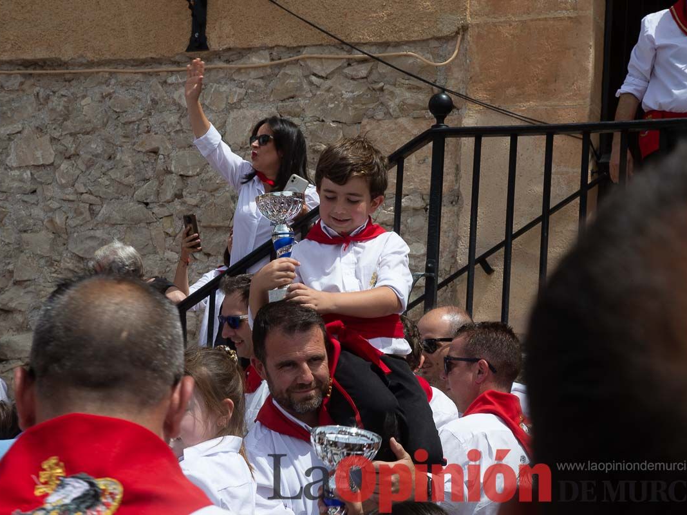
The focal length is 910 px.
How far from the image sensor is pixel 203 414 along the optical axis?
306cm

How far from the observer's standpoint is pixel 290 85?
647 centimetres

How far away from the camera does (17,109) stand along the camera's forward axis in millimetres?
7116

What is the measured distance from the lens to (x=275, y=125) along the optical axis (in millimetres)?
4903

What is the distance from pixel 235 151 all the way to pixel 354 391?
12.0ft

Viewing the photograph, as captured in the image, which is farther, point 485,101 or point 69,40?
point 69,40

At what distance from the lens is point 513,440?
3.32 meters

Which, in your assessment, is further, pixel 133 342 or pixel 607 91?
pixel 607 91

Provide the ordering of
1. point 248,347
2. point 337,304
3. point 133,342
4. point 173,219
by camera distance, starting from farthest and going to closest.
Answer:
point 173,219, point 248,347, point 337,304, point 133,342

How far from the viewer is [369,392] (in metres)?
3.21

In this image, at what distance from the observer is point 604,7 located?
5893 mm

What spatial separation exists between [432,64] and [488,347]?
289 centimetres

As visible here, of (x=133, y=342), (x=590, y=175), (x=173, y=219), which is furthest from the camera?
(x=173, y=219)

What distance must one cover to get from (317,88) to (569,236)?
2079 millimetres

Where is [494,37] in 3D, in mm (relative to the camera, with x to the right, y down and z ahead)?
(983, -1432, 5918)

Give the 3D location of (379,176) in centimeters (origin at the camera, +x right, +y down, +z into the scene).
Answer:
(14, -32, 363)

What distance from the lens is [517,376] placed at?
389 cm

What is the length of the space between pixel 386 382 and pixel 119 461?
199 centimetres

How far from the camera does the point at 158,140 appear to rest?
6755mm

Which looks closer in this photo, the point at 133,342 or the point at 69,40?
the point at 133,342

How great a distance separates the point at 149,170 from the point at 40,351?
533 centimetres

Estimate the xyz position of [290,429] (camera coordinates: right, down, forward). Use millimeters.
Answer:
(-190, 619, 3268)

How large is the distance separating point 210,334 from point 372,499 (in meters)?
2.06
